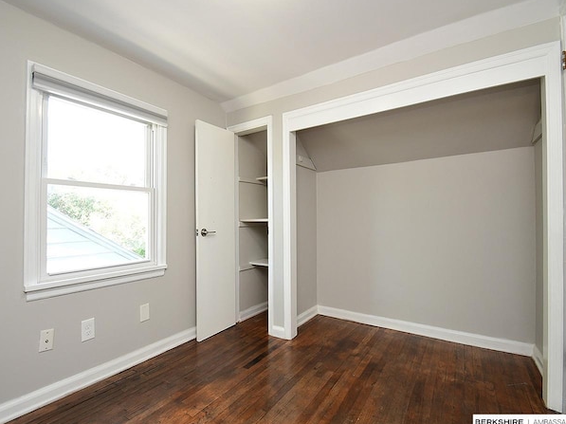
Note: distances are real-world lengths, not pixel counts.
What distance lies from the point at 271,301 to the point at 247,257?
724 mm

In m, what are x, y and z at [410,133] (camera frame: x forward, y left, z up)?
(2.54, -1.13, 0.70)

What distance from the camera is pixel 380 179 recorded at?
3.00 metres

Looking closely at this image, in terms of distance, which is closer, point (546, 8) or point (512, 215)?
point (546, 8)

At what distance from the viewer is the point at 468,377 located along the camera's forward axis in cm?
198

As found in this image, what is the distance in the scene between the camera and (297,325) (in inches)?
113

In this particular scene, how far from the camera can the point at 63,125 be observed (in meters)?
1.91

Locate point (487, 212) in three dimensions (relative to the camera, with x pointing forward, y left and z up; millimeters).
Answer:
(2480, -1777, -1)

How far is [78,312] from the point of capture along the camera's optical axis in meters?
1.88

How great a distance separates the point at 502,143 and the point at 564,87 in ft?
2.59

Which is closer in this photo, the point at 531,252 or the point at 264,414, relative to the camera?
the point at 264,414

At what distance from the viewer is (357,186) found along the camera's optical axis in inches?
123

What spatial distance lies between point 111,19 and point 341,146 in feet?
6.94

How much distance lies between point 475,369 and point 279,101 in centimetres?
274

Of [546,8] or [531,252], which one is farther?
[531,252]

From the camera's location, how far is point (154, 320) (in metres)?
2.35

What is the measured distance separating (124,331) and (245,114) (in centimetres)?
227

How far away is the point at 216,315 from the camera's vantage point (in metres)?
2.76

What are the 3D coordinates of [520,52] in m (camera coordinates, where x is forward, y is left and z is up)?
(1.73, -1.43, 0.96)

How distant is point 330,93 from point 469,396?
94.6 inches

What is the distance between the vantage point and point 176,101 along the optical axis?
2.60 m
